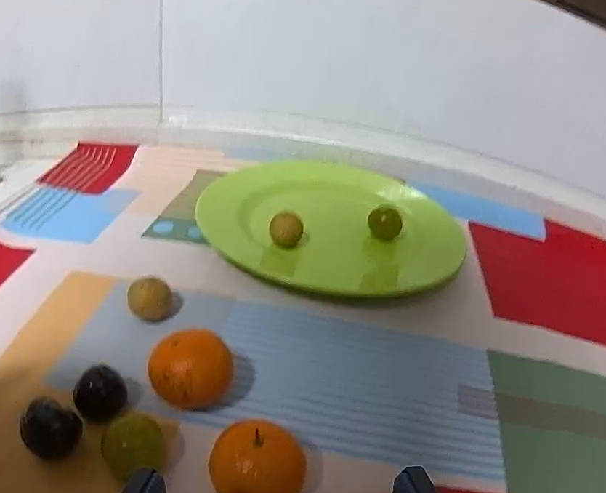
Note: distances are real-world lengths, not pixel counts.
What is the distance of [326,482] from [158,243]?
226mm

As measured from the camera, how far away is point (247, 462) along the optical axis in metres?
0.153

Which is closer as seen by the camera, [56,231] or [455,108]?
[56,231]

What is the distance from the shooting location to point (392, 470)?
0.189m

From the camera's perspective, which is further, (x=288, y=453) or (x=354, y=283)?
(x=354, y=283)

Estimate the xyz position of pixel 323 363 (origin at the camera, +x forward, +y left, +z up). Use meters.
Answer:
(0.244, -0.012, -0.065)

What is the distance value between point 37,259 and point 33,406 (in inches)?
6.89

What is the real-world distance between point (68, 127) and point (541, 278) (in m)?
0.537

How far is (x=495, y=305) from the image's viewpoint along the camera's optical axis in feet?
1.043

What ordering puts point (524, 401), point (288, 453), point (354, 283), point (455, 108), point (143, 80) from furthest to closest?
1. point (143, 80)
2. point (455, 108)
3. point (354, 283)
4. point (524, 401)
5. point (288, 453)

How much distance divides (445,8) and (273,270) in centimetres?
31.0

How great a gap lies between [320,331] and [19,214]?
0.297 m

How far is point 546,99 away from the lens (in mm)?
399

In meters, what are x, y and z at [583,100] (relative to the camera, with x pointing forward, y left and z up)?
(0.389, -0.289, 0.171)

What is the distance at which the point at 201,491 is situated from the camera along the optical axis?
168 mm

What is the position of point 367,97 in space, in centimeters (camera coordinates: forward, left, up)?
(44.0, -6.5, 15.5)

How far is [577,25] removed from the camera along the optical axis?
0.351 meters

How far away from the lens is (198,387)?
190 mm

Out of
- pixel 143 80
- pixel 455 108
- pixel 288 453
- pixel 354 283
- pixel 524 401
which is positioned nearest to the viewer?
pixel 288 453

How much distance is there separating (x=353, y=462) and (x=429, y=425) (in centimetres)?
5.0

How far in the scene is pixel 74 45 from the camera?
0.442 m

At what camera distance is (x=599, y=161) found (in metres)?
0.415

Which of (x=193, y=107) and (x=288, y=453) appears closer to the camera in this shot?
(x=288, y=453)
